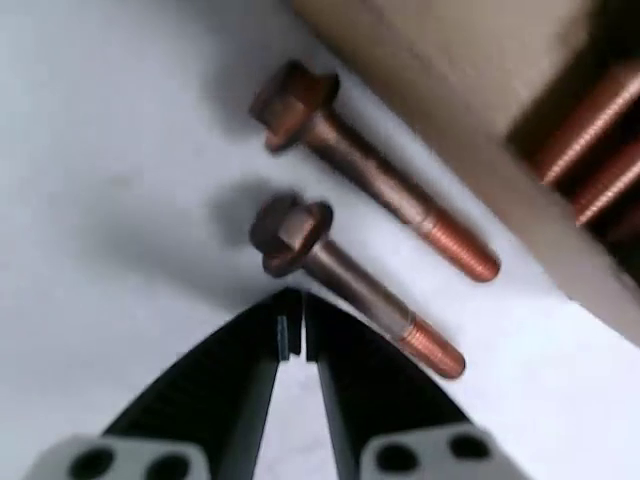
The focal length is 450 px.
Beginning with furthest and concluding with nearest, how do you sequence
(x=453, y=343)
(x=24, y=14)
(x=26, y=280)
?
(x=453, y=343)
(x=26, y=280)
(x=24, y=14)

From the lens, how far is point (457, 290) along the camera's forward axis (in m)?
0.13

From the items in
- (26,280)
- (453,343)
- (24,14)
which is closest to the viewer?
(24,14)

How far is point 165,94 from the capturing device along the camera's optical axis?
0.10m

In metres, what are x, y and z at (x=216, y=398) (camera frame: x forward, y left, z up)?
(0.088, 0.019, -0.032)

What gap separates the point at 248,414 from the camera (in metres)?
0.09

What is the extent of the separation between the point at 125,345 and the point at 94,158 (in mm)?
50

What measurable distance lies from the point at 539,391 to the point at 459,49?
114 millimetres

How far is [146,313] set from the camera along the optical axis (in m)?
0.12

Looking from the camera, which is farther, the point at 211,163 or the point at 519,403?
the point at 519,403

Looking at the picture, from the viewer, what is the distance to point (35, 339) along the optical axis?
0.376 feet

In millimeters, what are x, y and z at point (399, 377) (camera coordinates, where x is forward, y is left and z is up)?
(93, -18, -29)

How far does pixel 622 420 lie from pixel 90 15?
20.1 cm

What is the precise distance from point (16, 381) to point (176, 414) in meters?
0.06

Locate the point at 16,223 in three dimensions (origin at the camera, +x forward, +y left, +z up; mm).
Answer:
(102, 66, 3)

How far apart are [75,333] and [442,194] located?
0.10 m

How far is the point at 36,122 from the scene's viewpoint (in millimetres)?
94

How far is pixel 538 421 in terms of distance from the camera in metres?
0.15

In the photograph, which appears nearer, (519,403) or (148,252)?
(148,252)

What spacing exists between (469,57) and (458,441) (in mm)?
76

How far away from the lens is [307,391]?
13.9 centimetres

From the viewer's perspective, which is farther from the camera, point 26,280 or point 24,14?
point 26,280

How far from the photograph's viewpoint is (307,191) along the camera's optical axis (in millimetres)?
110
